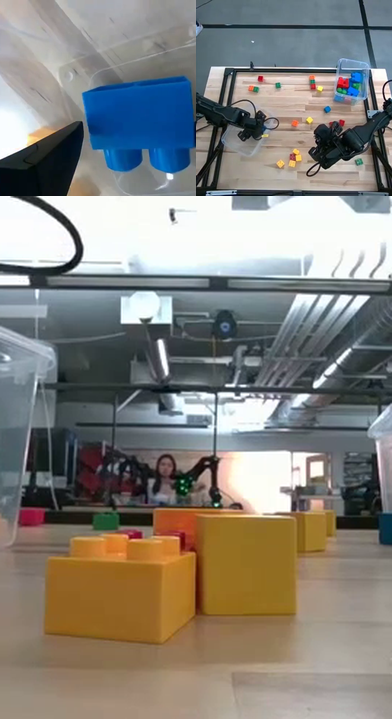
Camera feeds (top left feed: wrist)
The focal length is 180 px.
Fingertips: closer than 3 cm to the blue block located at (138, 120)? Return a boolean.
true
